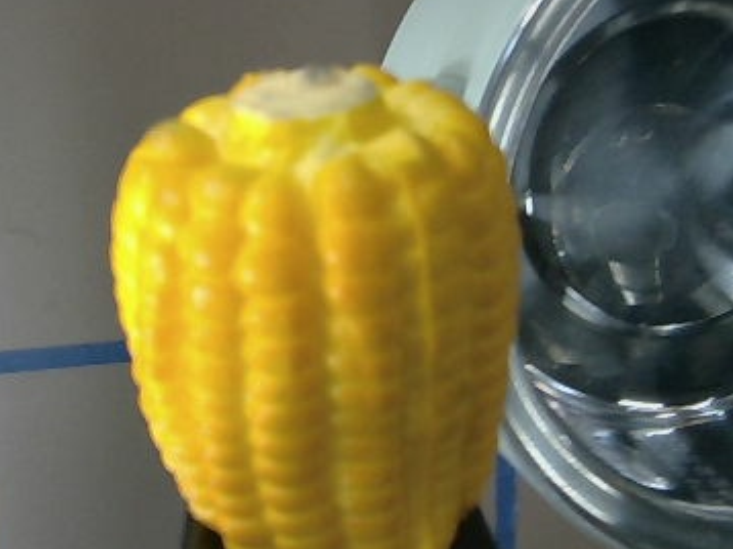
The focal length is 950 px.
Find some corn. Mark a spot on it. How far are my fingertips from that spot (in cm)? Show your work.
Where the fingertips would meet: pixel (322, 515), depth ≈ 16.0 cm
Corn: pixel (314, 228), depth ≈ 11.2 cm
Forward = object depth - fingertip depth = 11.2 - 16.0 = -4.8 cm
Right of the fingertips ≈ -0.5 cm
Down from the fingertips ≈ -5.2 cm
Total distance = sqrt(forward^2 + right^2 + down^2) = sqrt((-4.8)^2 + (-0.5)^2 + (-5.2)^2) = 7.1 cm
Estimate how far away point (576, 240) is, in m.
0.383
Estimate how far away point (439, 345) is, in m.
0.120
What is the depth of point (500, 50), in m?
0.267
